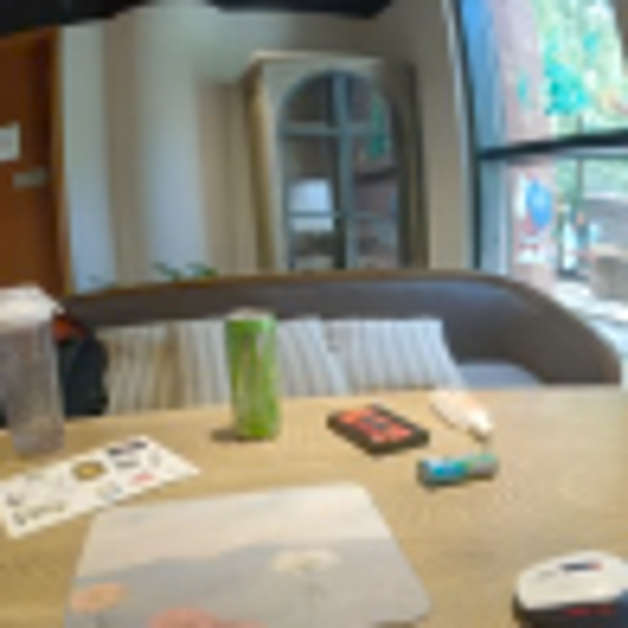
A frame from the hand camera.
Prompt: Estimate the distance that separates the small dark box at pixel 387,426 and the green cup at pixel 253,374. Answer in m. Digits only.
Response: 0.17

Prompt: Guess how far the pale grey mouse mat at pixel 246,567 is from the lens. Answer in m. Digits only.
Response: 0.39

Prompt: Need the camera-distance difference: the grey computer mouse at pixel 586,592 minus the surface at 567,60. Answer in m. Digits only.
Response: -1.64

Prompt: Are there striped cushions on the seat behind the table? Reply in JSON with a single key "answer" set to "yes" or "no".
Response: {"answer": "yes"}

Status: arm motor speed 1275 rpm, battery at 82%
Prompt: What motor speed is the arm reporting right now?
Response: 1275 rpm

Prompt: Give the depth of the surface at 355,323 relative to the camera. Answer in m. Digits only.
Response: 1.67

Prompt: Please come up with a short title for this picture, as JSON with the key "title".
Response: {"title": "A Wooden Table by a Sunny Window"}

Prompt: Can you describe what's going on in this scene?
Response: A light wooden table holds a green can, a clear container with a pale lid, a sheet of stickers, a pale mat with a flower design and a few small items. Behind it is a curved, dark-backed bench with cushions. Further back are a cabinet with an arched glass front and a bright window on the right.

